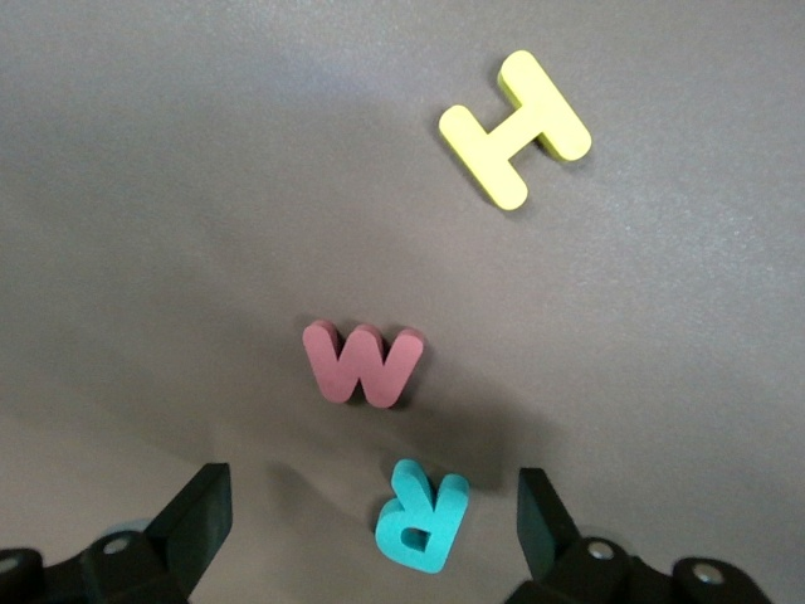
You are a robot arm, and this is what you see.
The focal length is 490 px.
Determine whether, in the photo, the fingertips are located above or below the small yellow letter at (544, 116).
Below

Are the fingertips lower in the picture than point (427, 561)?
No

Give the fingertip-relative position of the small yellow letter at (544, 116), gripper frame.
Right 46 millimetres, up 114 millimetres, back 30 millimetres

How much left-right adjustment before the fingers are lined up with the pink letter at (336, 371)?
Left 11 millimetres

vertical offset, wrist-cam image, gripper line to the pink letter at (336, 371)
Up 44 millimetres

